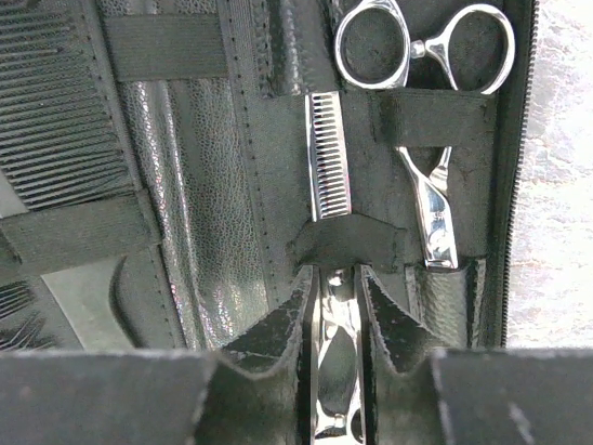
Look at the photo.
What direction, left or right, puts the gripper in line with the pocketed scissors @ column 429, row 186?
I'm going with right.
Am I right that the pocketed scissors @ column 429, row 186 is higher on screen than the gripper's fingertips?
Yes.
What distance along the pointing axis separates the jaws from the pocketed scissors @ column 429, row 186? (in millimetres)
25 millimetres in the pointing direction.
